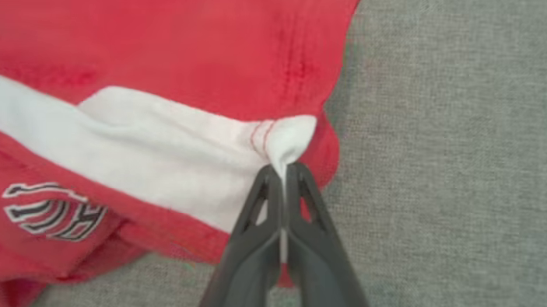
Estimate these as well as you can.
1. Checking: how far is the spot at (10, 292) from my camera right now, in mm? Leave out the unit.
142
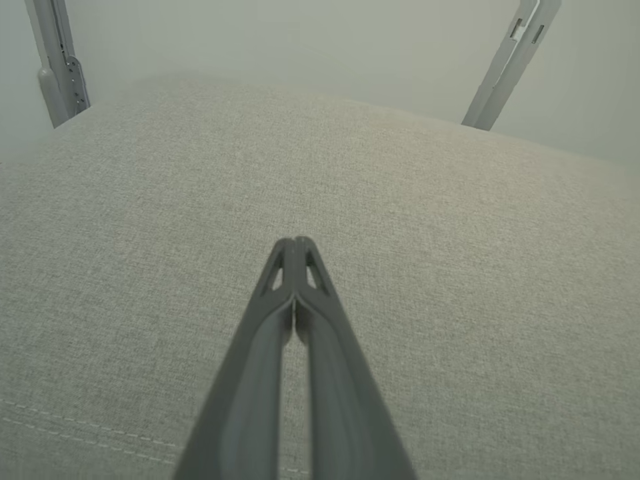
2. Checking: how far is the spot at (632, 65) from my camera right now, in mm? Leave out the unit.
688
